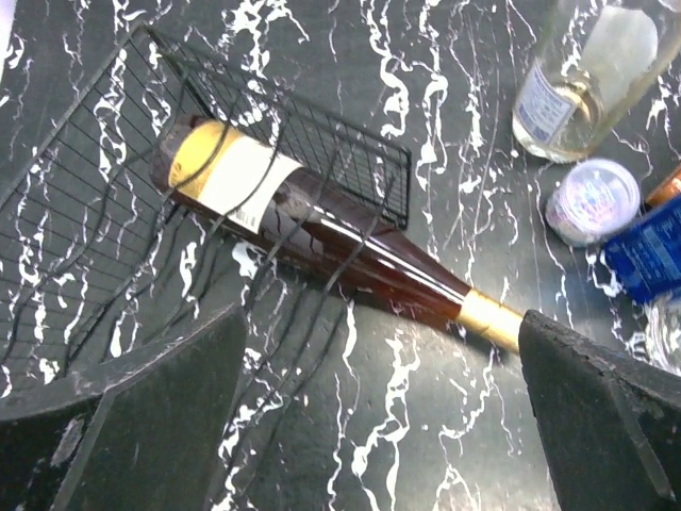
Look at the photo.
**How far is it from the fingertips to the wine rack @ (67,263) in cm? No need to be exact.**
about 37 centimetres

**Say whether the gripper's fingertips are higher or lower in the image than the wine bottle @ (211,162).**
lower

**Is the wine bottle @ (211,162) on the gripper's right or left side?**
left

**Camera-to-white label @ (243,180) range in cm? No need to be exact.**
about 33 centimetres

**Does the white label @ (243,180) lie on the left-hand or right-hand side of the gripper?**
left

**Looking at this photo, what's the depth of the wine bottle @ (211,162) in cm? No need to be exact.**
about 33 centimetres

